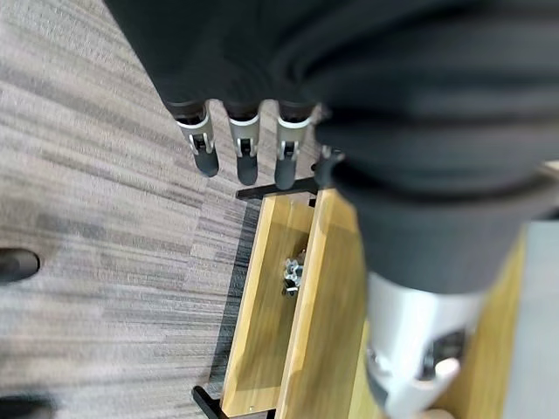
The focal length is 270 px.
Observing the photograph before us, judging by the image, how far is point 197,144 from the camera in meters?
0.142

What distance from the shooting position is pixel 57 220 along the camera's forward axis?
0.480 meters

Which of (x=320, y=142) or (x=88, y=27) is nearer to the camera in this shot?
(x=320, y=142)

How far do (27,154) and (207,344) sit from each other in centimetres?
52.6

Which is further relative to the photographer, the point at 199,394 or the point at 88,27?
the point at 199,394

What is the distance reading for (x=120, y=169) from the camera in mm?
537

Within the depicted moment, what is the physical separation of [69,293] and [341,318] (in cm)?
51.5

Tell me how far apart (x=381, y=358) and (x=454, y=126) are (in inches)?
2.61

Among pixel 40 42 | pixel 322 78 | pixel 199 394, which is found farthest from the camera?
pixel 199 394

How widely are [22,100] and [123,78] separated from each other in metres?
0.171

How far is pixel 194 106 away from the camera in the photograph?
0.094 m

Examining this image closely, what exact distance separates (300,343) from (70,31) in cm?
69.8

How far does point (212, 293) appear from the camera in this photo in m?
0.674

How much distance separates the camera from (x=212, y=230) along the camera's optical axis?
2.184ft

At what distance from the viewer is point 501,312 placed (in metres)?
0.423

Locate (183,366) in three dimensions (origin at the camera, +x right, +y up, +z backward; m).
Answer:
(-0.236, -0.329, -0.636)

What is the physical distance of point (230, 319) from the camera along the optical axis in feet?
2.323

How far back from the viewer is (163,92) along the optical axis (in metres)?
0.086

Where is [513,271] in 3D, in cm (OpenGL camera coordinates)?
(36.9, -7.3, -43.6)

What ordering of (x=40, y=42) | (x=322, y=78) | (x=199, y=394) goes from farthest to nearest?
(x=199, y=394)
(x=40, y=42)
(x=322, y=78)

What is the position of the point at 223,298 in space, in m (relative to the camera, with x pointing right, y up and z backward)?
(-0.158, -0.187, -0.693)

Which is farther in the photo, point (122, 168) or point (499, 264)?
point (122, 168)

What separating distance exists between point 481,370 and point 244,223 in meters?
0.564
